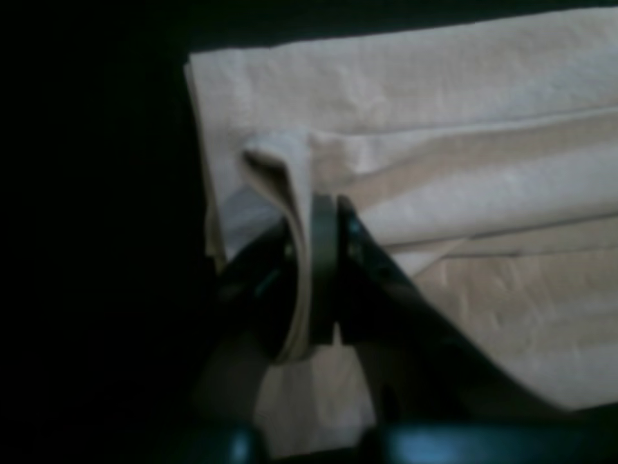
Along the camera's viewing axis, the spot at <239, 199> is 134 mm out.
The scene depth at the spot at <393, 20> is 137 mm.
Relative to the camera, the spot at <176, 110> sits at a depth of 139 mm.
The distance between the lens and the spot at <611, 44> is 133 mm.
